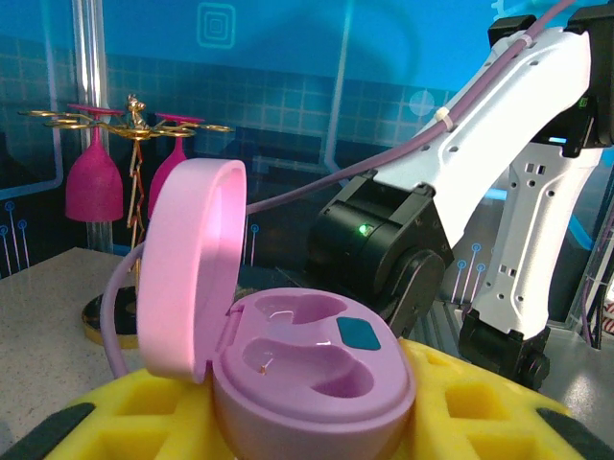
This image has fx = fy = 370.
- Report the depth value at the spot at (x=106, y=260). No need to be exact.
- About 773 millimeters.
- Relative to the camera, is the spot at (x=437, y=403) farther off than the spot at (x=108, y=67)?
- no
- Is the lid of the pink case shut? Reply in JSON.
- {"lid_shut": false, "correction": "The lid of the pink case is open."}
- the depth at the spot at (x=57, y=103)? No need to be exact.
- It's about 708 millimeters away.
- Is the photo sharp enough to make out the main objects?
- Yes, the main objects are clear enough to make out.
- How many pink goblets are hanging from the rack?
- Two are visible
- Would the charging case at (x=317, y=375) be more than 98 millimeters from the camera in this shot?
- no
